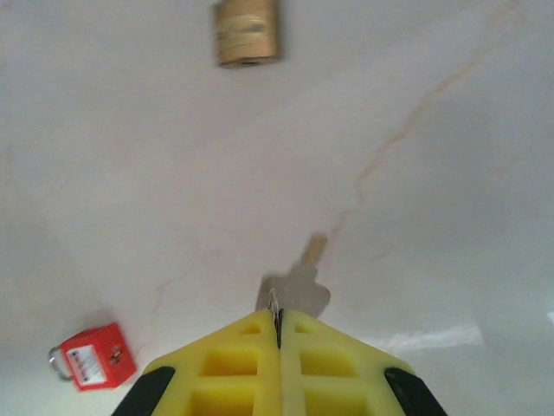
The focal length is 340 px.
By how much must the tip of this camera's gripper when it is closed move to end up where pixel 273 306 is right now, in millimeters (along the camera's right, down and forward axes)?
(-2, 18, 84)

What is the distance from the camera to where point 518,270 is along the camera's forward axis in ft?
0.42

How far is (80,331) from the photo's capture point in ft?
0.87

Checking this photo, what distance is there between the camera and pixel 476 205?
131 mm

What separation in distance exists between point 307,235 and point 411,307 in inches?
2.21

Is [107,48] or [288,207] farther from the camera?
[107,48]

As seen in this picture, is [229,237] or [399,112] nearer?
[399,112]

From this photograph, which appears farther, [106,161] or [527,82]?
[106,161]

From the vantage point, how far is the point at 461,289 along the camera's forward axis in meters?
0.14

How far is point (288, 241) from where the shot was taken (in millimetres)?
169

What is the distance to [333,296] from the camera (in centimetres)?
16.5

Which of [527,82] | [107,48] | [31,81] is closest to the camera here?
[527,82]

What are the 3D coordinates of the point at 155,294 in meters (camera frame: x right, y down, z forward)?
(-0.077, 0.055, 0.218)

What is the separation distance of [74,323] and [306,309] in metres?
0.20

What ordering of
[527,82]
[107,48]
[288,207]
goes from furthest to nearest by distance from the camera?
[107,48] > [288,207] > [527,82]

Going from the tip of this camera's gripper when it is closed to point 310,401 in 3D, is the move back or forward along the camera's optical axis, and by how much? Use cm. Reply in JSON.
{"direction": "back", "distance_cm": 3.6}

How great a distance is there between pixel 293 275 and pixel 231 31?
0.383 feet

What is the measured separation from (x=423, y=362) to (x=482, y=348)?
2.5cm

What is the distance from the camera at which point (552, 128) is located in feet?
0.38

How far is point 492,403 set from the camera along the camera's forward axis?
0.14m

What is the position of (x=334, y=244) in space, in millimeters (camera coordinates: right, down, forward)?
(28, 17, 159)

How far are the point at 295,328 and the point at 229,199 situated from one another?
0.351ft

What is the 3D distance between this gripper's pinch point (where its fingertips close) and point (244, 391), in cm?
3.6

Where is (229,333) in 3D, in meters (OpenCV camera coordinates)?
(-0.010, 0.029, 0.078)

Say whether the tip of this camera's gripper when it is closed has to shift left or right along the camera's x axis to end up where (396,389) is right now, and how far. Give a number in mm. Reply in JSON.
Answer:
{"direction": "right", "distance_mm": 19}

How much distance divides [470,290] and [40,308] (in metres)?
0.32

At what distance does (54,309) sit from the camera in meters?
0.27
